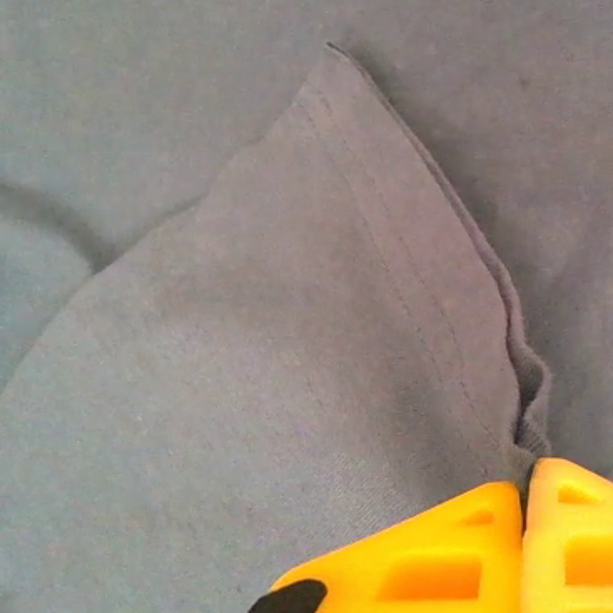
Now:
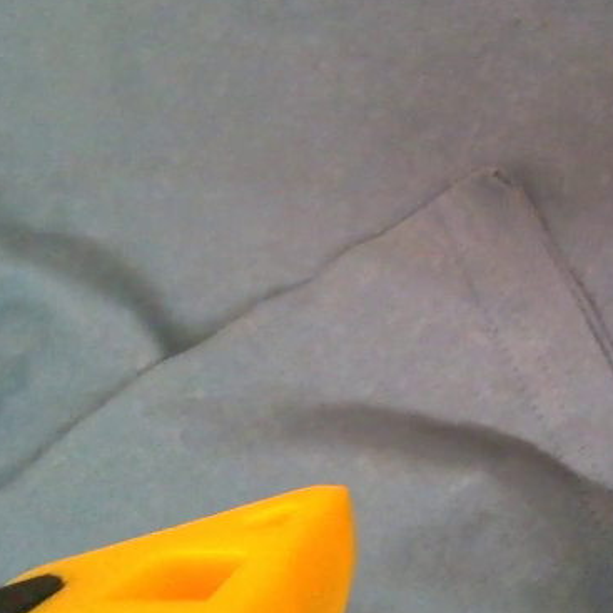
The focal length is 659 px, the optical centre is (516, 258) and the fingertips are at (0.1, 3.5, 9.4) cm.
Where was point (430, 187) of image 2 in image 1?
[291, 87]
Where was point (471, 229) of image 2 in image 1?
[329, 117]
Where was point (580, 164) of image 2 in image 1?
[409, 41]
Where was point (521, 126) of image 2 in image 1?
[356, 18]
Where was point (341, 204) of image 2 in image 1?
[221, 118]
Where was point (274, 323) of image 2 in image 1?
[180, 231]
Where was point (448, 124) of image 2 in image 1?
[296, 30]
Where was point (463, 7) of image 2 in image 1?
out of view
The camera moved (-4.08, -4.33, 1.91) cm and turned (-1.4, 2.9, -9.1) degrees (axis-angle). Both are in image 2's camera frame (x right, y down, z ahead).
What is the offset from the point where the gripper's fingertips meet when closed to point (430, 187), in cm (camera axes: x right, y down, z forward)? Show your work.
Same point in image 1: (291, 87)
Lens distortion: small
With the camera's turn undone = (291, 87) rotated by (1.4, -2.9, 9.1) degrees = (284, 29)
Parallax in y = 29 - 187 = -158 px
Pixels from centre = 29 - 258 = -229 px
Depth = (focal length * move down - pixels from centre * move ahead) / parallax = (659 * (-4.33) - (-229) * 1.91) / (-158) = (-2853.47 - (-437.39)) / (-158) = -2416.08 / (-158) = 15.3 cm
Right of the camera = (x - centre x) * depth / focal length = (430 - 516) * 15.3 / 659 = -2.0 cm
Down from the camera = (y - centre y) * depth / focal length = (187 - 258) * 15.3 / 659 = -1.6 cm
Offset = (right, down, depth) - fingertips = (-2.0, -1.6, 15.3) - (0.1, 3.5, 9.4) = (-2.1, -5.1, 5.9) cm
Between the fingers? no
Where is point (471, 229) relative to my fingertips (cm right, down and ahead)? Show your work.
Same point in image 1: (329, 117)
Lens distortion: small
With the camera's turn undone = (329, 117) rotated by (1.4, -2.9, 9.1) degrees = (318, 67)
Parallax in y = 67 - 229 = -162 px
Pixels from centre = 67 - 258 = -191 px
Depth = (focal length * move down - pixels from centre * move ahead) / parallax = (659 * (-4.33) - (-191) * 1.91) / (-162) = (-2853.47 - (-364.81)) / (-162) = -2488.66 / (-162) = 15.4 cm
Right of the camera = (x - centre x) * depth / focal length = (471 - 516) * 15.4 / 659 = -1.1 cm
Down from the camera = (y - centre y) * depth / focal length = (229 - 258) * 15.4 / 659 = -0.7 cm
Offset = (right, down, depth) - fingertips = (-1.1, -0.7, 15.4) - (0.1, 3.5, 9.4) = (-1.2, -4.2, 6.0) cm
Between the fingers? no
